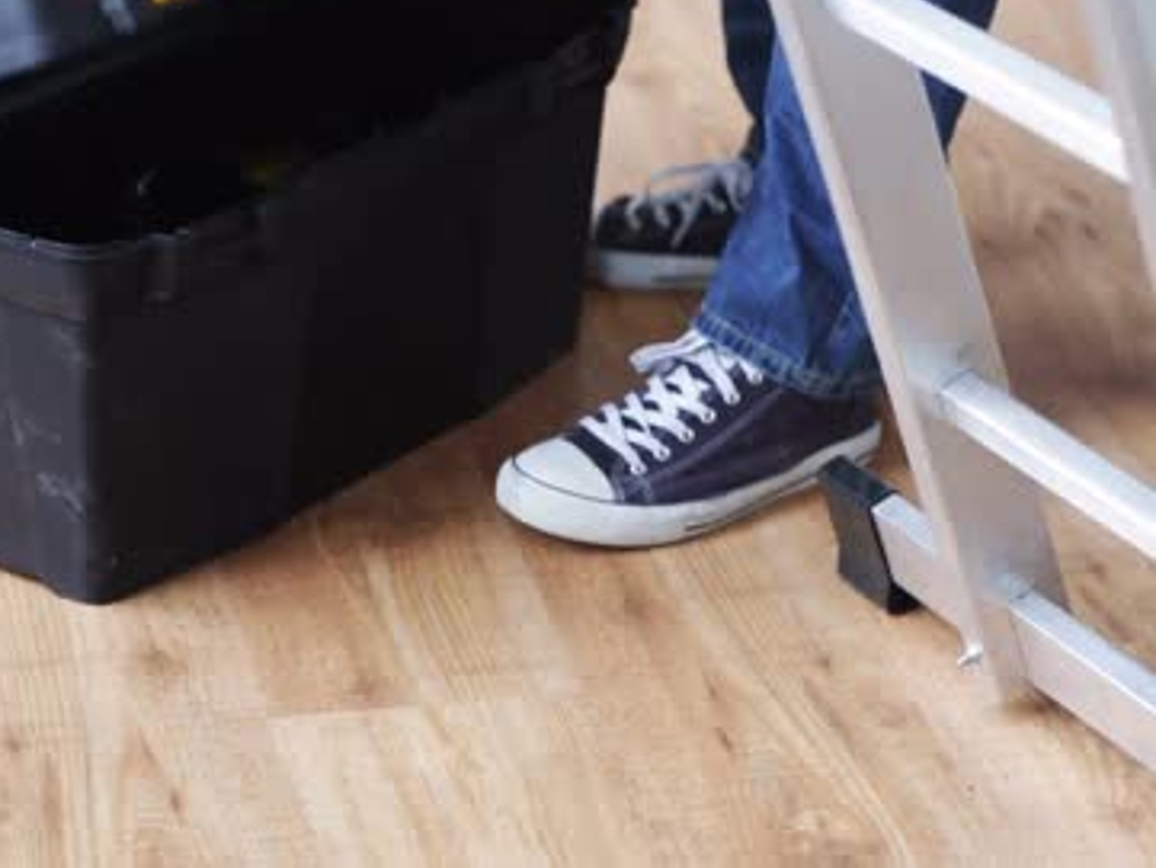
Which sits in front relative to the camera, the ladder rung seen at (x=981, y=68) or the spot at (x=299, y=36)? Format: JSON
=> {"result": "ladder rung seen at (x=981, y=68)"}
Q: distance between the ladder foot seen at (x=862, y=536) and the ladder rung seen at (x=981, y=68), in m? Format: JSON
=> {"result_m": 0.58}
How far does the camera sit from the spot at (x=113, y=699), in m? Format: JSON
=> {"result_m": 3.11}
